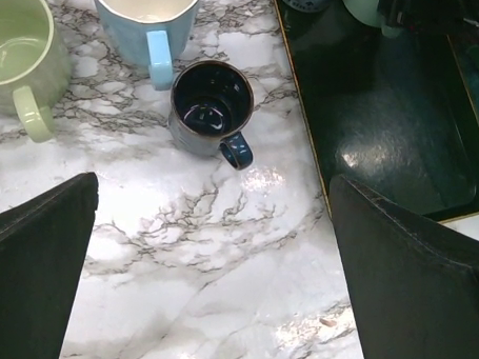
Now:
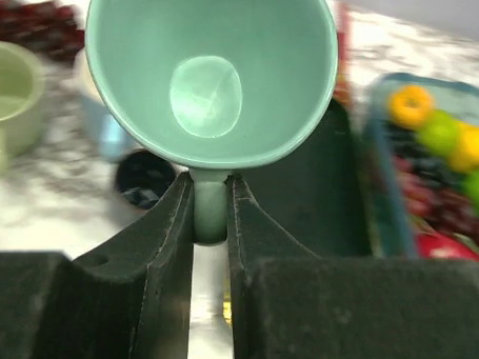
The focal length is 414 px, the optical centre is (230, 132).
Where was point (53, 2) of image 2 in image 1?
out of view
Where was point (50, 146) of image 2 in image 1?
[84, 82]
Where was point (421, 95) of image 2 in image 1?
out of view
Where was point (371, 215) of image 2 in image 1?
[461, 67]
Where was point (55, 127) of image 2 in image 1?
[83, 58]
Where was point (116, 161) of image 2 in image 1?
[171, 86]
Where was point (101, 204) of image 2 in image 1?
[163, 133]
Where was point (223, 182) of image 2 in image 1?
moved
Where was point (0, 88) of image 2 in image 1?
[5, 31]
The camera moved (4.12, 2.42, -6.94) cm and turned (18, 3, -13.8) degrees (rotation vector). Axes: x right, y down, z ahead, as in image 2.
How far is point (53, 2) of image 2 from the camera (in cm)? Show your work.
In image 1: out of view, so can't triangulate
Depth by eye ~ 47.9 cm
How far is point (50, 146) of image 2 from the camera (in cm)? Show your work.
In image 1: (84, 82)
Lens distortion: small
Corrected for the turn = (84, 82) rotated by (-18, -3, 13.8) degrees = (60, 175)
Parallax in y = 175 - 146 = 29 px
Pixels from centre = 175 - 132 = 43 px
Depth = (focal length * move down - pixels from centre * move ahead) / parallax = (414 * 2.42 - 43 * (-6.94)) / 29 = (1001.88 - (-298.42)) / 29 = 1300.3 / 29 = 44.8 cm
